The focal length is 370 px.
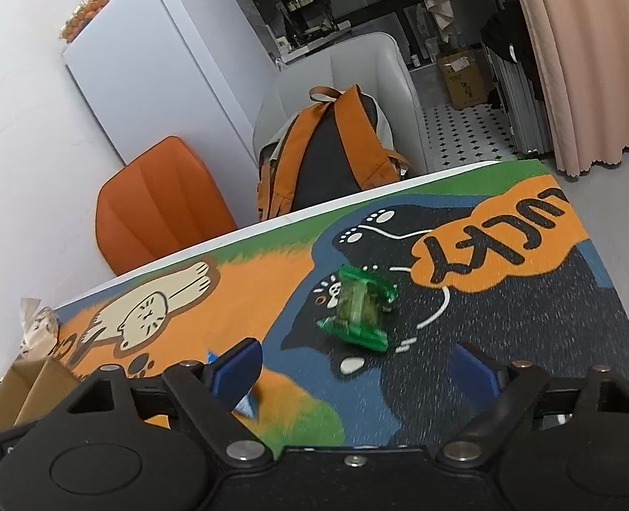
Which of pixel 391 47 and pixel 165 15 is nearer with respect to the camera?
pixel 391 47

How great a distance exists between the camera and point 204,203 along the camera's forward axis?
1090 mm

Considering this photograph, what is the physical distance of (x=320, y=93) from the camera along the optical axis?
71.5 cm

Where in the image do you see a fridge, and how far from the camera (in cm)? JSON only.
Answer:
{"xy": [147, 68], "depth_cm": 98.7}

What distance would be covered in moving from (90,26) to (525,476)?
1.43 meters

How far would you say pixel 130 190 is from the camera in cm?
112.6

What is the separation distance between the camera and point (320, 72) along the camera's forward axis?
81.6 cm

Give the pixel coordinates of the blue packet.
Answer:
[248,404]

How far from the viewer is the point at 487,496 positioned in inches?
1.66

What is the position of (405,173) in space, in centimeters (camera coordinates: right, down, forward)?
(16.8, -15.5, 66.7)

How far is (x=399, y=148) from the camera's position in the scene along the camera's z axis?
676mm

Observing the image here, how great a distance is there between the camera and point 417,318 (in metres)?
0.25

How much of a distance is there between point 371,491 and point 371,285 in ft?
0.68

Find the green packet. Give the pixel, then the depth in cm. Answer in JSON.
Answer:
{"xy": [360, 308], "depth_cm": 24.5}

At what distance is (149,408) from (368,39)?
80.7 centimetres

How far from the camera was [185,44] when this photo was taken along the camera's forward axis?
36.56 inches

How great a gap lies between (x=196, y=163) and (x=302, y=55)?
37.41 inches

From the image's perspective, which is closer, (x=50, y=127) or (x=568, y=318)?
(x=568, y=318)

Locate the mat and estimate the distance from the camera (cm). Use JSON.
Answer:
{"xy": [518, 325], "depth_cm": 20.1}

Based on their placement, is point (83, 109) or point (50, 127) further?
point (83, 109)

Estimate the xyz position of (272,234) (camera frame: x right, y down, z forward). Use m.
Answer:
(-0.054, -0.026, 0.469)
